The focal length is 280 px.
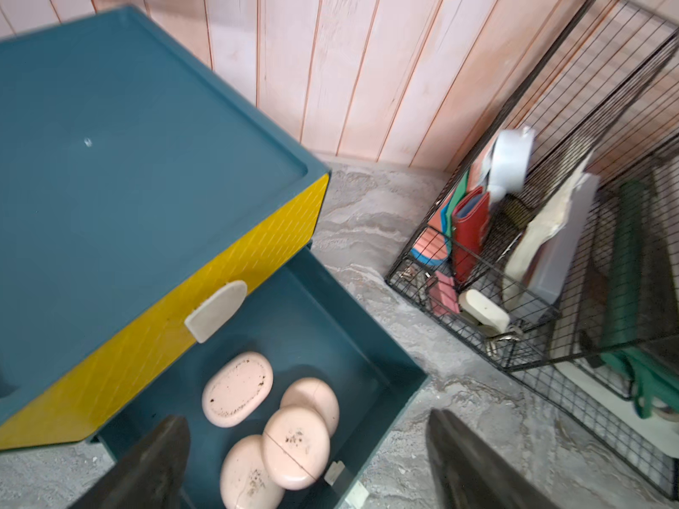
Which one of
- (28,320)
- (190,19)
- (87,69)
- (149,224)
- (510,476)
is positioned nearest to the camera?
(510,476)

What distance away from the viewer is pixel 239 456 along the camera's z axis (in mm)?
193

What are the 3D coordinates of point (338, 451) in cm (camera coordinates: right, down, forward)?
(-0.2, 15.1, 23.1)

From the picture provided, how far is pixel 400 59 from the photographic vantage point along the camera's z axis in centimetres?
40.9

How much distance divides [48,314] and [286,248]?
0.393ft

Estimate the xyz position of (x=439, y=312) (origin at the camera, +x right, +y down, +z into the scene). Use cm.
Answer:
(12.5, 7.0, 38.1)

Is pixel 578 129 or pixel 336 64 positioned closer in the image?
pixel 336 64

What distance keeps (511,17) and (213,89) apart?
1.297ft

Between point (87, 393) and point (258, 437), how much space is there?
0.131m

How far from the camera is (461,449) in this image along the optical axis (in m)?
0.078

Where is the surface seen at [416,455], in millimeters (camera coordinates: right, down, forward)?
(80, 202, 311)

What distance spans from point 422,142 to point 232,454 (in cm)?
50.4

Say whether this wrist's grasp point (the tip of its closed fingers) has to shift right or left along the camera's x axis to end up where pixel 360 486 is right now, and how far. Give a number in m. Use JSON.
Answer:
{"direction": "right", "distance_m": 0.029}

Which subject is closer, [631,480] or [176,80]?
[176,80]

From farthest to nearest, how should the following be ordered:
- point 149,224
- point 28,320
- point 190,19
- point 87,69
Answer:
point 190,19
point 87,69
point 149,224
point 28,320

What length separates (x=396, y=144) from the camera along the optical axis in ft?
1.700

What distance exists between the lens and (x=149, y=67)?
0.578ft

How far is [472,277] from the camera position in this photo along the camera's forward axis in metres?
0.421

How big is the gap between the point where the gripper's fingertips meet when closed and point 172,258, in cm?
8.9

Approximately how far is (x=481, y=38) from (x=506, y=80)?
3.04 inches

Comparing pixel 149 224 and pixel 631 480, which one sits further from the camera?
pixel 631 480

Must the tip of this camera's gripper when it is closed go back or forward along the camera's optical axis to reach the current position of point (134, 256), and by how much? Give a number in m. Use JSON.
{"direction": "forward", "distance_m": 0.026}

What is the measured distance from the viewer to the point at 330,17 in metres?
0.362

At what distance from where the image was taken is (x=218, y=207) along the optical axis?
0.465ft

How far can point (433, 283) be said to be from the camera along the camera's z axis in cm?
37.6

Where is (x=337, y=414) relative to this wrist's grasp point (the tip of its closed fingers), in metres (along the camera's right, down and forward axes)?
(0.008, 0.072, 0.142)
